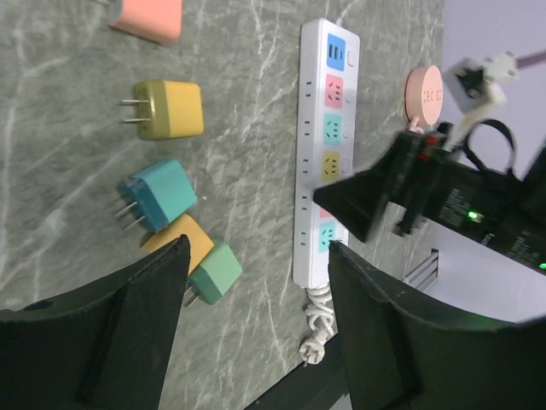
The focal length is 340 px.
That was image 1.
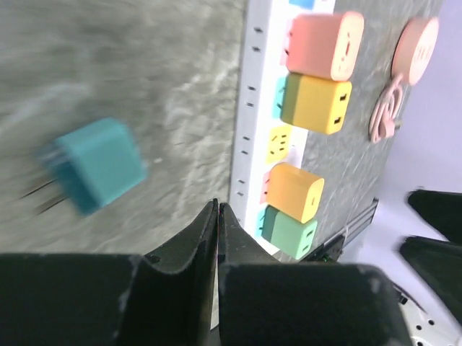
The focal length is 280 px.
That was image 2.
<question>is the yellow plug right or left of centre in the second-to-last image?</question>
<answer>left</answer>
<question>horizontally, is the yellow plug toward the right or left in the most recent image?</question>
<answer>right</answer>
